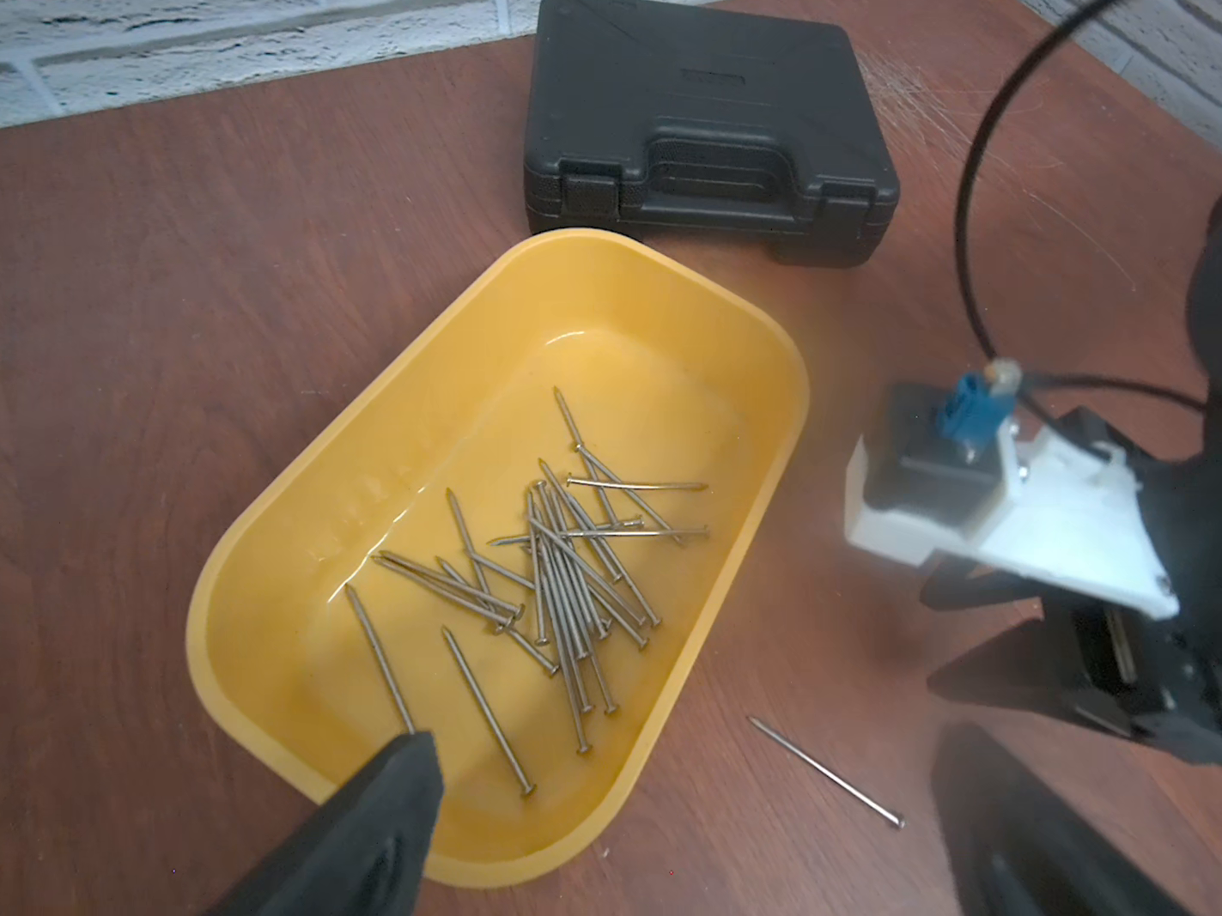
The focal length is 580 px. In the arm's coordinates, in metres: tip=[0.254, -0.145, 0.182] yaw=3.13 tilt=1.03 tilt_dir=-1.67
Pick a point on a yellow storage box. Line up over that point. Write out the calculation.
Yellow storage box: pixel (594, 316)
Spot straight below the gripper: (642, 776)
Gap right in the image ≈ -0.034 m
Gap up in the image ≈ 0.221 m
Image right, in the arm's axes = (cos(yaw), sin(yaw)) = (cos(3.13), sin(3.13)) = (-1.000, 0.012)
Image up, in the arm's axes = (-sin(yaw), cos(yaw)) = (-0.012, -1.000)
Move = gap right × image right + gap up × image up = -0.034 × (-1.000, 0.012) + 0.221 × (-0.012, -1.000) = (0.031, -0.221) m
New position = tip + move = (0.254, -0.145) + (0.031, -0.221) = (0.285, -0.366) m
Distance to move = √(0.031² + (-0.221)²) = 0.223 m
Lined up before moving (within 0.02 m)? 0.223 ≥ 0.02, so no
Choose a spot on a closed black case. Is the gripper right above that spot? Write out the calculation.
Closed black case: pixel (702, 123)
Spot straight below the gripper: (642, 776)
Gap right in the image ≈ 0.022 m
Gap up in the image ≈ 0.326 m
Image right, in the arm's axes = (cos(yaw), sin(yaw)) = (cos(3.13), sin(3.13)) = (-1.000, 0.012)
Image up, in the arm's axes = (-sin(yaw), cos(yaw)) = (-0.012, -1.000)
Move = gap right × image right + gap up × image up = 0.022 × (-1.000, 0.012) + 0.326 × (-0.012, -1.000) = (-0.026, -0.326) m
New position = tip + move = (0.254, -0.145) + (-0.026, -0.326) = (0.228, -0.471) m
Distance to move = √((-0.026)² + (-0.326)²) = 0.327 m
Lined up (within 0.02 m)? 0.327 ≥ 0.02, so no
